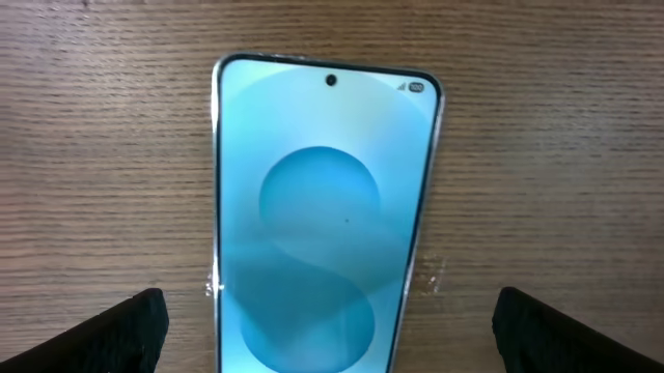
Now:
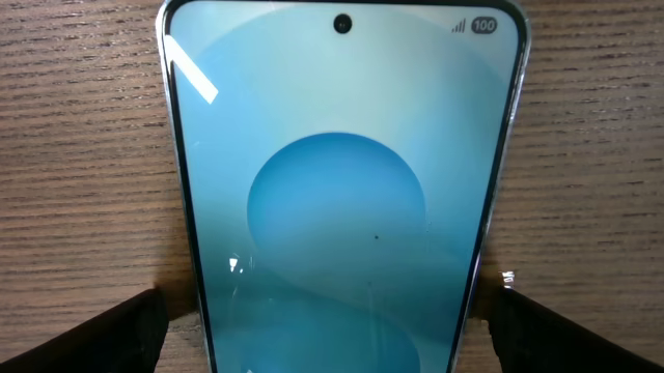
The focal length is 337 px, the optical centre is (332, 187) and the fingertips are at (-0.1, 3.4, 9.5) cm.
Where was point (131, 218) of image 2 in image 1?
[169, 201]
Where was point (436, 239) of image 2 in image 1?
[387, 225]
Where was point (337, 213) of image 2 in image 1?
[321, 203]
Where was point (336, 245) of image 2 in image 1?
[319, 226]
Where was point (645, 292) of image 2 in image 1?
[536, 274]
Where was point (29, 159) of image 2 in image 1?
[101, 153]
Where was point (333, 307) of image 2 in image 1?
[313, 274]
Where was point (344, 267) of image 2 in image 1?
[323, 243]
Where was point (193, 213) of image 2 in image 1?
[219, 198]
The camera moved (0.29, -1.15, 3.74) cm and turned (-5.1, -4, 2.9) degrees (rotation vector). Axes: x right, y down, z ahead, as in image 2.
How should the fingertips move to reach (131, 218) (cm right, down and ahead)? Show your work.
Same point in image 1: (169, 201)
Lens distortion: small
Without the rotation = (169, 201) rotated by (5.1, 4, -2.9) degrees = (197, 178)
Parallax in x = 197 - 131 = 66 px
Pixels from centre = 197 - 332 = -135 px
Depth = (focal length * move right - pixels from centre * move ahead) / parallax = (337 * 0.29 - (-135) * 3.74) / 66 = (97.73 - (-504.9)) / 66 = 602.63 / 66 = 9.1 cm
Right of the camera = (x - centre x) * depth / focal length = (131 - 332) * 9.1 / 337 = -5.4 cm
Down from the camera = (y - centre y) * depth / focal length = (218 - 187) * 9.1 / 337 = 0.8 cm
Offset = (right, down, depth) - fingertips = (-5.4, 0.8, 9.1) - (-0.1, 3.4, 9.5) = (-5.3, -2.6, -0.4) cm
Between the fingers? no
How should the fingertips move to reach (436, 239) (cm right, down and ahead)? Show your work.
Same point in image 1: (387, 225)
Lens distortion: small
Without the rotation = (387, 225) rotated by (5.1, 4, -2.9) degrees = (412, 192)
Parallax in y = 192 - 239 = -47 px
Pixels from centre = 192 - 187 = 5 px
Depth = (focal length * move down - pixels from centre * move ahead) / parallax = (337 * (-1.15) - 5 * 3.74) / (-47) = (-387.55 - 18.7) / (-47) = -406.25 / (-47) = 8.6 cm
Right of the camera = (x - centre x) * depth / focal length = (436 - 332) * 8.6 / 337 = 2.7 cm
Down from the camera = (y - centre y) * depth / focal length = (239 - 187) * 8.6 / 337 = 1.3 cm
Offset = (right, down, depth) - fingertips = (2.7, 1.3, 8.6) - (-0.1, 3.4, 9.5) = (2.8, -2.1, -0.9) cm
Between the fingers? no
